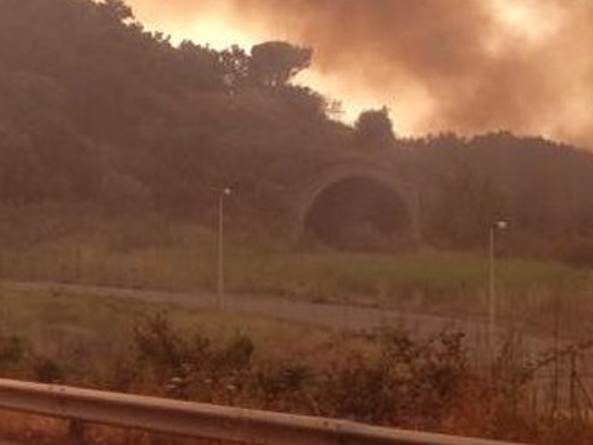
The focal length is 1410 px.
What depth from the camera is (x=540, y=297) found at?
125 feet

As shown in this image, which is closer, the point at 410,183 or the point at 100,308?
the point at 100,308

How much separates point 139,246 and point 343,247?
993 centimetres

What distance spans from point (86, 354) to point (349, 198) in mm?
51365

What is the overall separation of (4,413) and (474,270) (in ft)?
115

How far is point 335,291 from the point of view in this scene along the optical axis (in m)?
47.5

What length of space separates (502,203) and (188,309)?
55.8ft

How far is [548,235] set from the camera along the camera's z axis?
4894 cm

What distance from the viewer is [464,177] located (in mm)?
55272

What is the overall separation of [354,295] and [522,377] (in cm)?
3536

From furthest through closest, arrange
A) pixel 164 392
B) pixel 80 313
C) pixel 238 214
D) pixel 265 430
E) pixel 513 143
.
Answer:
pixel 238 214 → pixel 513 143 → pixel 80 313 → pixel 164 392 → pixel 265 430

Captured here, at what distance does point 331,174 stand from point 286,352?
4981 cm

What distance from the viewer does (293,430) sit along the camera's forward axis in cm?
993

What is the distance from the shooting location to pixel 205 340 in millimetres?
14869

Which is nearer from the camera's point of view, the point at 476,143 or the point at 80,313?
the point at 80,313

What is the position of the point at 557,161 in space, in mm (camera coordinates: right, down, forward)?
(8540, -2024, 46601)

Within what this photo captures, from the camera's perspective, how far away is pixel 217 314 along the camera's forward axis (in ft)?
123

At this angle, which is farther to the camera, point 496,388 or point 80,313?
point 80,313

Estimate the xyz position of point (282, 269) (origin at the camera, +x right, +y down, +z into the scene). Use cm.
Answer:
(-54, 178, 5391)

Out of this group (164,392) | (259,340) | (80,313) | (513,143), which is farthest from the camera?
(513,143)

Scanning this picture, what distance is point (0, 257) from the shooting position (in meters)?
55.8

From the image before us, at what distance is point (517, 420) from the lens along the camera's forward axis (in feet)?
34.2

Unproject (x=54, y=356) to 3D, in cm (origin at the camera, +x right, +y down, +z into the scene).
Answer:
(-378, 208, 2186)
